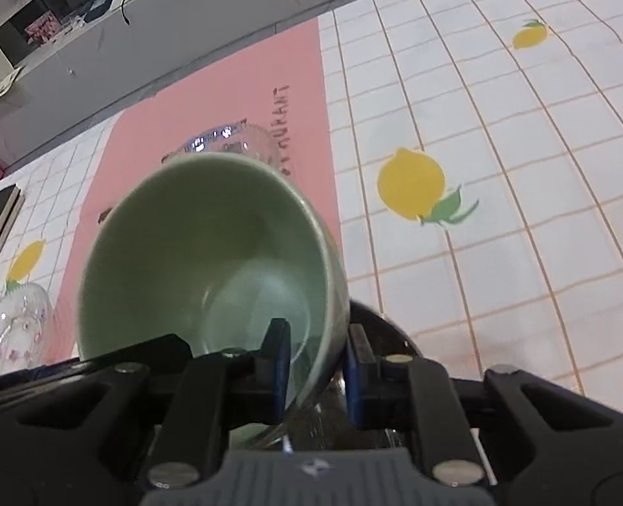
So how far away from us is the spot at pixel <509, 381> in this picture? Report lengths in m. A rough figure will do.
0.09 m.
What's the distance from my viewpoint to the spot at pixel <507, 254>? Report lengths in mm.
274 mm.
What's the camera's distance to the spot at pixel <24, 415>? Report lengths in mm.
68 mm.
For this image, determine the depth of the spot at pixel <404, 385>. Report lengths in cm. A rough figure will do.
10 cm.
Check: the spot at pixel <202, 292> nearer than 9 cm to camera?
No.
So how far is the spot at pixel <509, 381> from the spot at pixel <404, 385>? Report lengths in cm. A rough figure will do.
2 cm.
